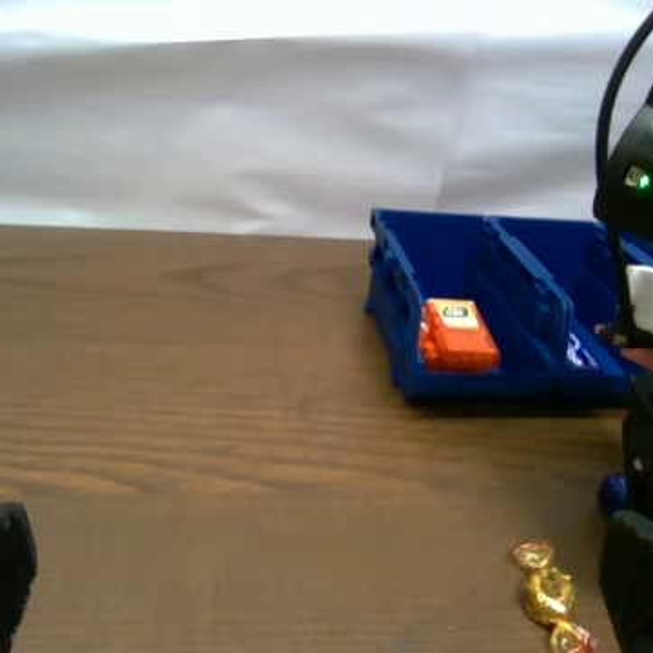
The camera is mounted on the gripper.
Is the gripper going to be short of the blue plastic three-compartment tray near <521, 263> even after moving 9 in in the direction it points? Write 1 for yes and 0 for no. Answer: 1
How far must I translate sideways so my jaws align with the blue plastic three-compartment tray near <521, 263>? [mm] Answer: 133 right
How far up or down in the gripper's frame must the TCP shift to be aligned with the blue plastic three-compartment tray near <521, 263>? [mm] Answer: 72 down
